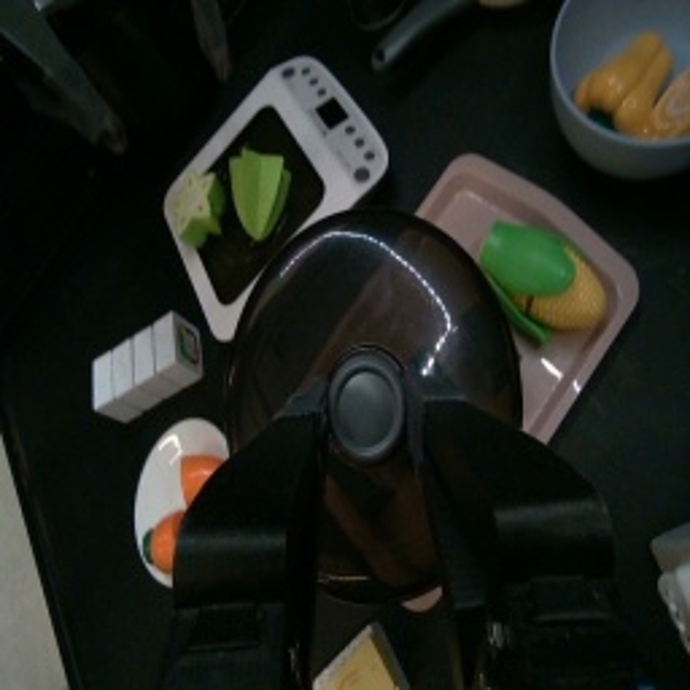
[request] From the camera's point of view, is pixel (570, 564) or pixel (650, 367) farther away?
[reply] pixel (650, 367)
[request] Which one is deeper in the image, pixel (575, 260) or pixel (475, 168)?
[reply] pixel (475, 168)
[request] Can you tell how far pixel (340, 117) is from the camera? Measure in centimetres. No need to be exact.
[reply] roughly 38cm
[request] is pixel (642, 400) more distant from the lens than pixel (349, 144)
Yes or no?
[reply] no
